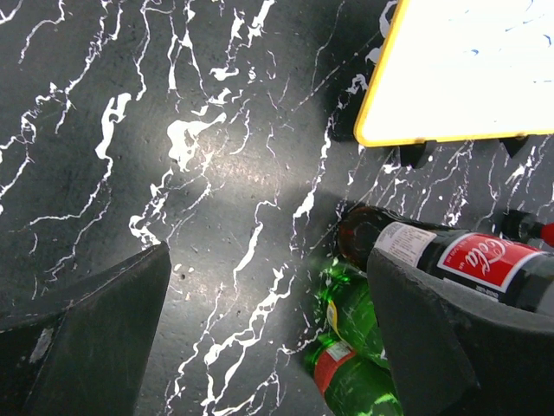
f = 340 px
1. if the hand moves 8 cm straight ahead, does it still fall short of the red cap at (547,231)
yes
2. State the distance between the gripper fingertips and the bottle at (508,272).
about 13.8 cm
3. Tell me which way, left or right, the TCP should go for the red cap at (547,231).
right
